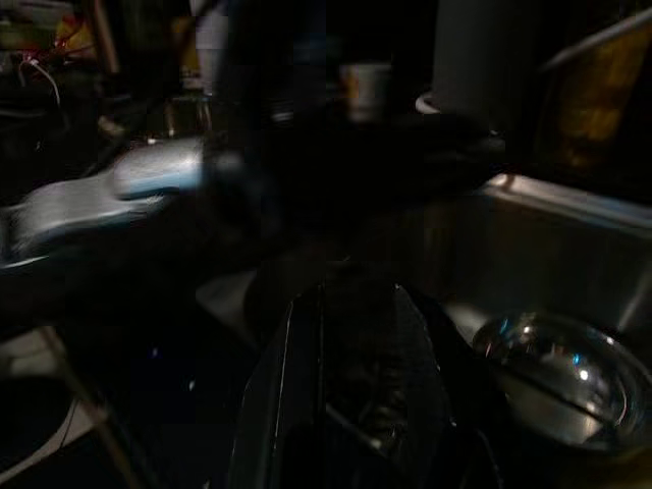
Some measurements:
* **the spot at pixel (558, 72) z-depth:** 0.478 meters
* **the spot at pixel (34, 271) distance from lens:** 0.208 meters
* **closer one (the spot at pixel (153, 437), the spot at pixel (434, 378)):** The spot at pixel (434, 378)
* **estimated depth of the spot at pixel (419, 227):** 0.509 meters
* **depth at the spot at pixel (487, 359):** 0.449 meters
* **the spot at pixel (609, 223) → the spot at pixel (34, 271) length:** 0.495 meters
* **the spot at pixel (609, 223) range from camera:** 0.421 meters
